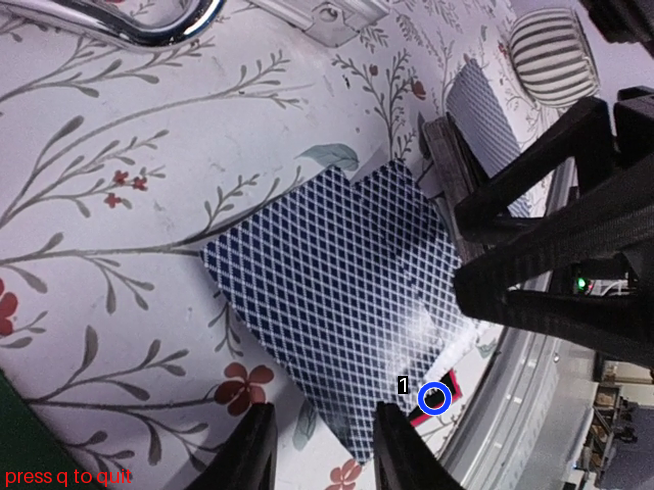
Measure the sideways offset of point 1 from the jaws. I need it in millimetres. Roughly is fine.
right: 48

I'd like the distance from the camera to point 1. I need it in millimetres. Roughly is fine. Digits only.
137

